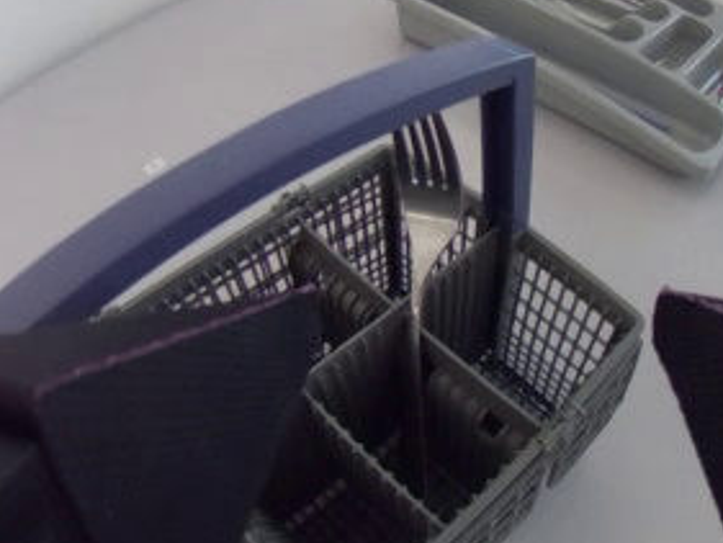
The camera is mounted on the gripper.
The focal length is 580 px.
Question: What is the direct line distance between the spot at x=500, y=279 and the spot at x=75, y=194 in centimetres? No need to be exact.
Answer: 36 cm

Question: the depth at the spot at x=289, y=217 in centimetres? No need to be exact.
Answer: 26 cm

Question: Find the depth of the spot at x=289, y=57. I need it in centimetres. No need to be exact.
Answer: 55 cm

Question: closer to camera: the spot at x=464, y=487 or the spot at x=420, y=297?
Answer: the spot at x=420, y=297

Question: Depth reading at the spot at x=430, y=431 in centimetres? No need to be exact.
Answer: 25 cm

